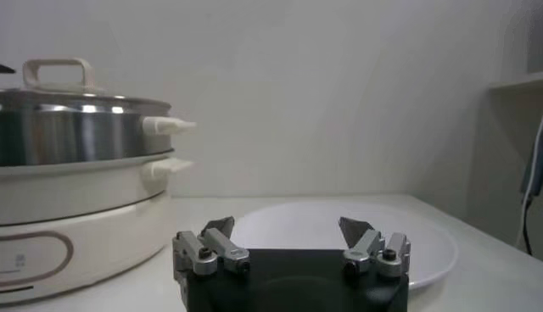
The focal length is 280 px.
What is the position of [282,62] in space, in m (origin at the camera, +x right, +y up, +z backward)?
(0.018, 0.235, -0.688)

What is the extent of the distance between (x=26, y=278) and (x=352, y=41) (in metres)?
0.728

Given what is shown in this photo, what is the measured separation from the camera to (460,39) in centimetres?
69.1

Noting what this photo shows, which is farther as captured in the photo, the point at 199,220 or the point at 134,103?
the point at 199,220

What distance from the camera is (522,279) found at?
329 millimetres

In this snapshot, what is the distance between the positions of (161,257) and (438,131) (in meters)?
0.707

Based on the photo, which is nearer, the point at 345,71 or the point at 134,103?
the point at 134,103

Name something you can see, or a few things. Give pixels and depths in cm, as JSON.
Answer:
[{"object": "steamer", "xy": [76, 127], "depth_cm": 29.2}]

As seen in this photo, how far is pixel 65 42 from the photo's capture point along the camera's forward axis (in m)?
0.676

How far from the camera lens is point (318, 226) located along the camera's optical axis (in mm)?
494

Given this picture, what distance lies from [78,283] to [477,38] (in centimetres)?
93.5

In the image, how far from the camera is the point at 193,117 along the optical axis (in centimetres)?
70.5

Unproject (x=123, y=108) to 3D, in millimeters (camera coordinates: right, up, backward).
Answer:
(-179, 57, -327)

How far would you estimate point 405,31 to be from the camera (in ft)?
2.245

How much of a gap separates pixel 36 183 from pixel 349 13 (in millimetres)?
691

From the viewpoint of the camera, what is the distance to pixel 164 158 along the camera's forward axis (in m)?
0.393

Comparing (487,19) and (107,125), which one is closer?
(107,125)

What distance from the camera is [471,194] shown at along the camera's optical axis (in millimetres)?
749
